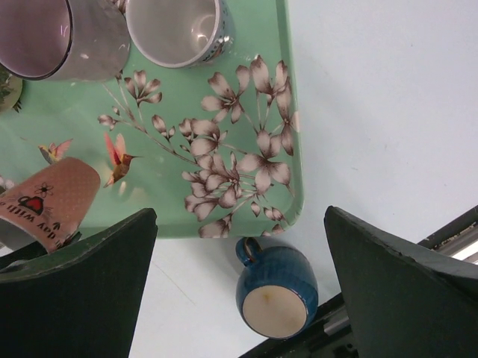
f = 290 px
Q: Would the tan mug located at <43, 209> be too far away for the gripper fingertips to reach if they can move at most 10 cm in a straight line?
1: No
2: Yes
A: 2
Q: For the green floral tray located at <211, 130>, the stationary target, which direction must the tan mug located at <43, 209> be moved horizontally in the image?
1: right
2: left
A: 1
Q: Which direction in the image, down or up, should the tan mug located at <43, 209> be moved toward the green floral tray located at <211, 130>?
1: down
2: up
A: 2
